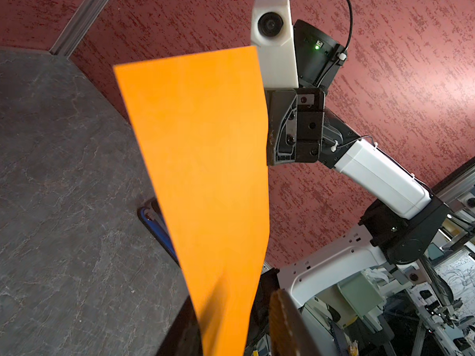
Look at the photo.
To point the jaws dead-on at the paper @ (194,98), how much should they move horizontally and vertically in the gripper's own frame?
1.2 centimeters left and 6.9 centimeters up

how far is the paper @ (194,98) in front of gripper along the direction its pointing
0.6 centimeters

